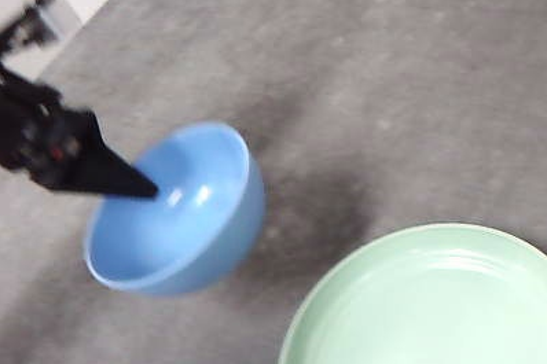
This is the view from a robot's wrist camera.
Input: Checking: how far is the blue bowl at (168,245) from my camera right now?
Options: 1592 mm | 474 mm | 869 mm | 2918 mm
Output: 474 mm
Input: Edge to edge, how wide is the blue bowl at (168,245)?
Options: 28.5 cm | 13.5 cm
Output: 13.5 cm
